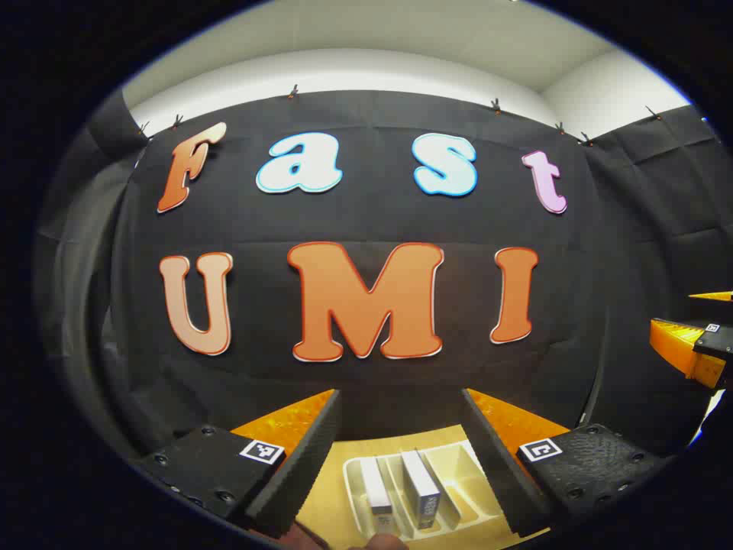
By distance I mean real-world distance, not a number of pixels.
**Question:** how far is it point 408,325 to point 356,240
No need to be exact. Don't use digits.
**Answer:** Twenty-seven centimetres

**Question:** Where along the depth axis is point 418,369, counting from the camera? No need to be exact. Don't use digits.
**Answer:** Fifty-nine centimetres

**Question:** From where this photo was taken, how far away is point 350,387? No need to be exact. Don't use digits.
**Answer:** Fifty-nine centimetres

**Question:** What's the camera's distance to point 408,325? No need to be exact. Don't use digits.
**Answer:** Fifty-eight centimetres

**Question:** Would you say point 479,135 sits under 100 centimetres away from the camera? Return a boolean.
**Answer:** True

